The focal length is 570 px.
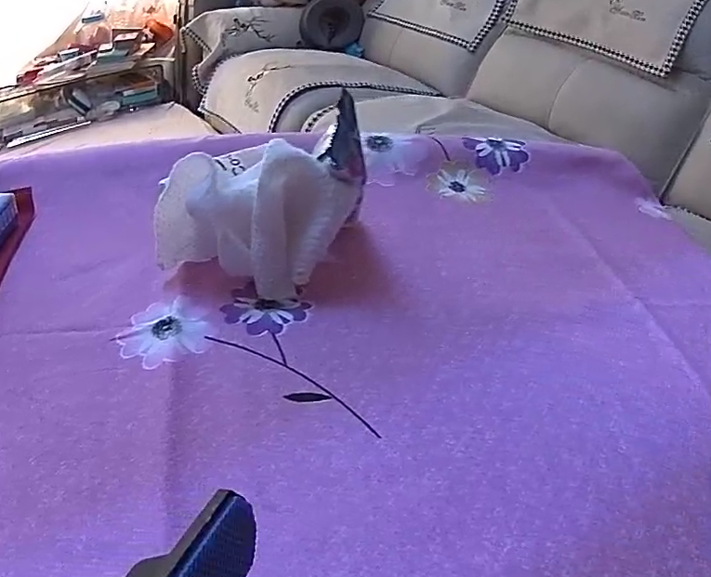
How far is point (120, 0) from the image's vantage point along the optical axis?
237.8 centimetres

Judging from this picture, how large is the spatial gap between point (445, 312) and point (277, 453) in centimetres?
13.0

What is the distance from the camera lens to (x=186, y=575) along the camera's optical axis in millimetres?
86

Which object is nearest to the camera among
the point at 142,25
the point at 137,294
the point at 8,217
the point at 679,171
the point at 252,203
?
the point at 252,203

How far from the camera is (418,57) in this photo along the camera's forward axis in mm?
1871

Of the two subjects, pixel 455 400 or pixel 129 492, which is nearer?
pixel 129 492

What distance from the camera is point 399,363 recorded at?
0.274 m

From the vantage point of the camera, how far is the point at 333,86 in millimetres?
1581

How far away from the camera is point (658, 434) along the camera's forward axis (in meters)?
0.240

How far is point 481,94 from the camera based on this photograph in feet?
5.430

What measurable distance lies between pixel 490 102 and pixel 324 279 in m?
1.471

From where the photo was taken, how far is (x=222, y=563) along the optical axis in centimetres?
10.0

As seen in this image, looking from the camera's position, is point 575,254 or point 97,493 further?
point 575,254

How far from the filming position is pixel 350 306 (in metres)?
0.310

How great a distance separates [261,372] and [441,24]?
182.2 cm

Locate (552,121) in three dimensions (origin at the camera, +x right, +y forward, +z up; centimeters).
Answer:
(51.9, 145.3, 46.8)

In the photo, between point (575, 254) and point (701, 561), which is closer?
point (701, 561)

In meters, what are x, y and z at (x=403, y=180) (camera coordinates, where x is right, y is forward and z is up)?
(0.036, 0.445, 0.085)

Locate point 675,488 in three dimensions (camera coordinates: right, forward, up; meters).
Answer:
(0.138, 0.212, -0.088)

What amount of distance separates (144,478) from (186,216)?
0.134 m

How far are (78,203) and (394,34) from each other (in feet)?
5.994

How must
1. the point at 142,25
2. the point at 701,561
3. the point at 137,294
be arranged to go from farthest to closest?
1. the point at 142,25
2. the point at 137,294
3. the point at 701,561

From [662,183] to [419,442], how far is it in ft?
4.245
